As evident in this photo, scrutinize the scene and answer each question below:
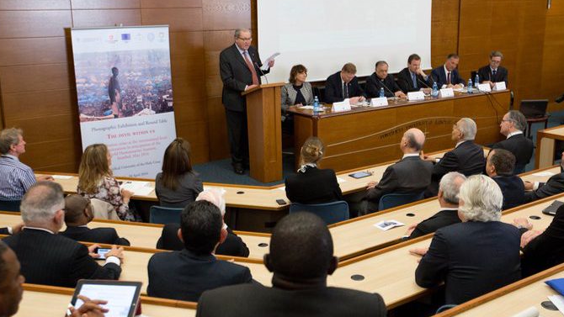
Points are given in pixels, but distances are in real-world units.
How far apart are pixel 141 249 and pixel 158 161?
158 inches

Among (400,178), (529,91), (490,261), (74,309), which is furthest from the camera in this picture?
(529,91)

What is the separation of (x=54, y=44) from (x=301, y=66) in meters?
3.19

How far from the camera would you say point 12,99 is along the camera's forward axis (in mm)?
6720

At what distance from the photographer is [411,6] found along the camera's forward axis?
31.7ft

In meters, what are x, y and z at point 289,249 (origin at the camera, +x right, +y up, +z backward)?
(0.02, -0.25, -1.62)

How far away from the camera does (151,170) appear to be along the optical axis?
7.42 metres

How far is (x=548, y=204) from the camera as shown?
440 cm

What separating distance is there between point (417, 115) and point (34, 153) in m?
5.06

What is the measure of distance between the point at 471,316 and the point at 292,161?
5923 millimetres

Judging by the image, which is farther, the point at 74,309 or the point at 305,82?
the point at 305,82

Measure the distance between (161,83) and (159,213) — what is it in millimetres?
3406

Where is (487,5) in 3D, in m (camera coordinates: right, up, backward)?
(3.89, 2.90, -10.79)

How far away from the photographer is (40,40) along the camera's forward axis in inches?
267

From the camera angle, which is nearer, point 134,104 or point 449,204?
point 449,204

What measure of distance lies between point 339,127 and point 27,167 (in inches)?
153

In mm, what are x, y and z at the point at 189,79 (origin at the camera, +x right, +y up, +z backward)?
(-1266, 1089, -8001)

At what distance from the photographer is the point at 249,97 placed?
23.9 ft

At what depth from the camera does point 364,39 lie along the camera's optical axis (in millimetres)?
9340

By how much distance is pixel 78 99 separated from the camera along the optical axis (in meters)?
6.82

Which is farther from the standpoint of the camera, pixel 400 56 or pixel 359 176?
pixel 400 56

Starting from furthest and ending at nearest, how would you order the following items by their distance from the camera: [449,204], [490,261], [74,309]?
[449,204], [490,261], [74,309]

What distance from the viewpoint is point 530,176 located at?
5479 mm
